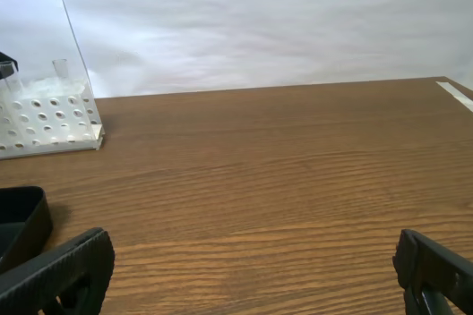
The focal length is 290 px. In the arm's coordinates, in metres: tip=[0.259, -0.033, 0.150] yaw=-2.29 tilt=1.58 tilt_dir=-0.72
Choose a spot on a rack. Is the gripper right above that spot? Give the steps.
Rack: pixel (34, 118)
Spot straight below the gripper: below the picture
Gap right in the picture ≈ -0.314 m
Gap up in the picture ≈ 0.269 m
Picture right, in the arm's axes = (cos(yaw), sin(yaw)) = (cos(-2.29), sin(-2.29)) = (-0.659, -0.752)
Picture up, in the arm's axes = (-sin(yaw), cos(yaw)) = (0.752, -0.659)
Move = gap right × picture right + gap up × picture up = -0.314 × (-0.659, -0.752) + 0.269 × (0.752, -0.659) = (0.409, 0.059) m
Target = tip + move = (0.259, -0.033) + (0.409, 0.059) = (0.668, 0.026) m
Length of the move = √(0.409² + 0.059²) = 0.413 m
Lined up (within 0.02 m)? 0.413 ≥ 0.02, so no
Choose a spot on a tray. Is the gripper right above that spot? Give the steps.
Tray: pixel (4, 216)
Spot straight below the gripper: below the picture
Gap right in the picture ≈ -0.271 m
Gap up in the picture ≈ 0.135 m
Picture right, in the arm's axes = (cos(yaw), sin(yaw)) = (cos(-2.29), sin(-2.29)) = (-0.659, -0.752)
Picture up, in the arm's axes = (-sin(yaw), cos(yaw)) = (0.752, -0.659)
Move = gap right × picture right + gap up × picture up = -0.271 × (-0.659, -0.752) + 0.135 × (0.752, -0.659) = (0.280, 0.115) m
Target = tip + move = (0.259, -0.033) + (0.280, 0.115) = (0.539, 0.082) m
Length of the move = √(0.280² + 0.115²) = 0.303 m
Lined up (within 0.02 m)? 0.303 ≥ 0.02, so no
